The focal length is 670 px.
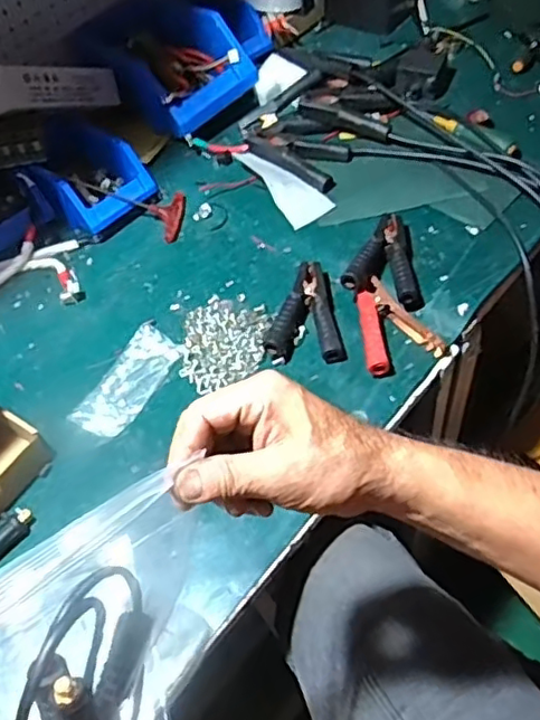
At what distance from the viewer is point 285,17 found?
1091 mm

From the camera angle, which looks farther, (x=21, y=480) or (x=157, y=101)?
(x=157, y=101)

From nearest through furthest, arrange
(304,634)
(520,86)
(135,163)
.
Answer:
(304,634) < (135,163) < (520,86)

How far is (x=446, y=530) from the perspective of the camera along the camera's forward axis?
39.2 centimetres

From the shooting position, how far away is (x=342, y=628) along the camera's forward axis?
0.621 metres

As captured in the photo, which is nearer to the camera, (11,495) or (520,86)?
(11,495)

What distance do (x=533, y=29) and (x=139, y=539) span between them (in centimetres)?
95.4

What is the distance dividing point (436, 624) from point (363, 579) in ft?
0.262

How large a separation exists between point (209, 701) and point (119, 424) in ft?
2.518

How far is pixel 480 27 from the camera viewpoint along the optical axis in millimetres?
1119

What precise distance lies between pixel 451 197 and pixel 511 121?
0.187 m

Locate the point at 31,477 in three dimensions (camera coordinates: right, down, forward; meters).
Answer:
(-0.248, 0.124, 0.696)

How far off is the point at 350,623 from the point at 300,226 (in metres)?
0.496

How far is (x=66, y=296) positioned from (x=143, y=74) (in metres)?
0.351

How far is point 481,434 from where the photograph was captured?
3.711 ft

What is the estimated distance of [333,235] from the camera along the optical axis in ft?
2.852

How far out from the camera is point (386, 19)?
3.616 ft

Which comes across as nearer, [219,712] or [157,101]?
[157,101]

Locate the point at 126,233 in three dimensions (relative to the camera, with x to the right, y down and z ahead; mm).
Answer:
(-192, -169, 911)

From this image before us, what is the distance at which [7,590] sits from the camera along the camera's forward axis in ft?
2.078

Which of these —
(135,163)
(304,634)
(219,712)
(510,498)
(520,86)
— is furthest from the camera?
(219,712)

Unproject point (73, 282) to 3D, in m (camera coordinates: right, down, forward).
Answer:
(-0.242, -0.094, 0.832)

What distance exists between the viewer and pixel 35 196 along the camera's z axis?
89.5 cm
